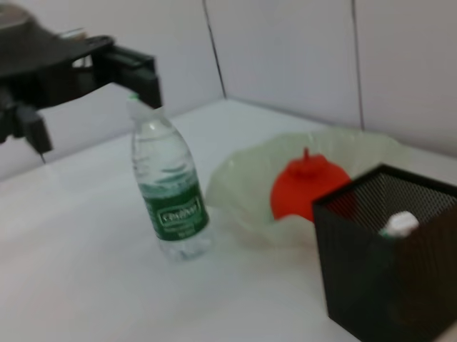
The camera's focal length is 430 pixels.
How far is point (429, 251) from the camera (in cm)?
26.5
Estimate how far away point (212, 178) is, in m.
0.49
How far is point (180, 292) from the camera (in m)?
0.41
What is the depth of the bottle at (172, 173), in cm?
42.3
